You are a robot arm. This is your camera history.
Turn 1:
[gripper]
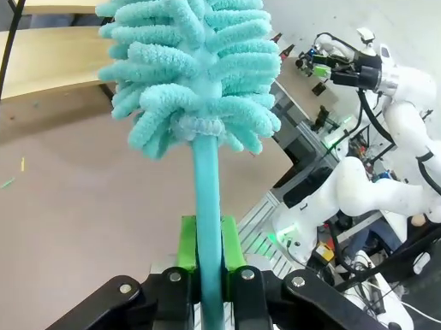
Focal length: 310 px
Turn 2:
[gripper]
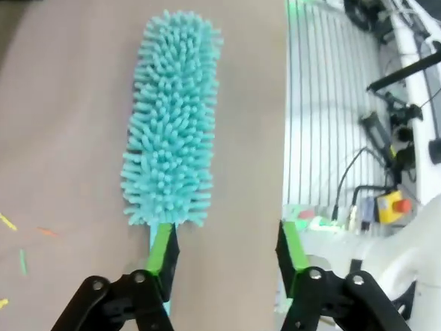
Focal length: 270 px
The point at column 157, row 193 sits 31.3 cm from the camera.
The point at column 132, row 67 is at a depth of 34.8 cm.
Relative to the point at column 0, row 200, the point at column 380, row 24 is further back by 51.9 cm.
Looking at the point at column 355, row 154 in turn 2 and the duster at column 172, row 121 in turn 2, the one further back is the point at column 355, row 154 in turn 2.
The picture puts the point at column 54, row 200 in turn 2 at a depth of 29.0 cm.
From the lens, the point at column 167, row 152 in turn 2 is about 30.9 cm away.
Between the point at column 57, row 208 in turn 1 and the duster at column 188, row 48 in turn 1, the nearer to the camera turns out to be the duster at column 188, row 48 in turn 1.
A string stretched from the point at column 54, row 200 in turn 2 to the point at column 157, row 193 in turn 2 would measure 13.3 cm.
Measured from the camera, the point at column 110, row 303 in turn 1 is 8.7 cm away.
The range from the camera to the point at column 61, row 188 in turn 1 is 58.5 cm.
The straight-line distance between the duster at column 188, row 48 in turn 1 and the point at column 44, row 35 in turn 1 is 65.2 cm.
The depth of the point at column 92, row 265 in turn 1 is 53.7 cm.
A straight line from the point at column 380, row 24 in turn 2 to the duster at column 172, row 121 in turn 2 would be 91.9 cm long.
